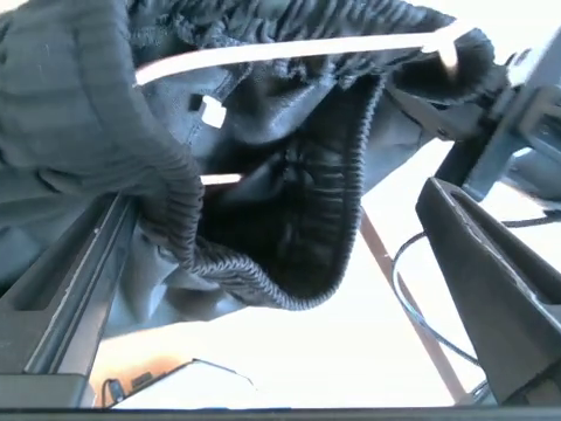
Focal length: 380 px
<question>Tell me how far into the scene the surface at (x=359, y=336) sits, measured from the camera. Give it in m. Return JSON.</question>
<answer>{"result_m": 1.434}</answer>
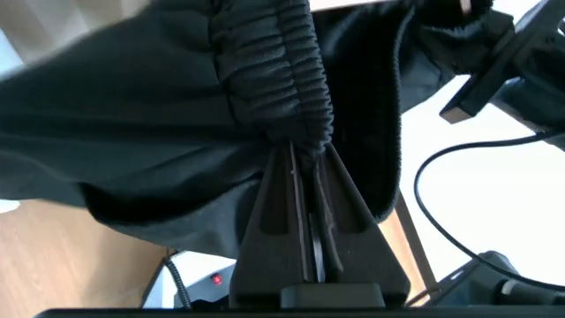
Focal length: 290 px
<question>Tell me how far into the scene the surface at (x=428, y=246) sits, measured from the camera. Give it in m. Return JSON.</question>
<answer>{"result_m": 1.422}</answer>
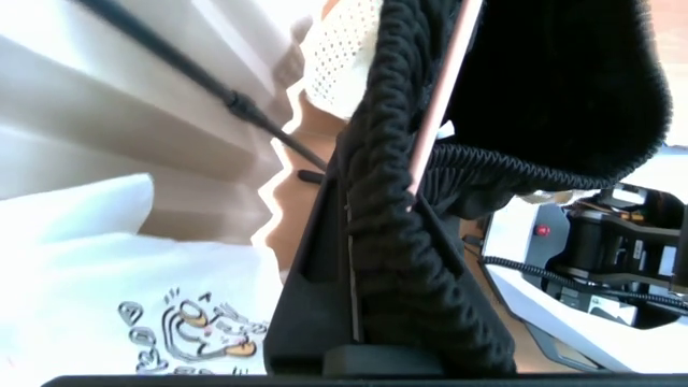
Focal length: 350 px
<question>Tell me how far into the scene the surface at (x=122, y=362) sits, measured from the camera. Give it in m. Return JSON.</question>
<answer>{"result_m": 0.383}</answer>
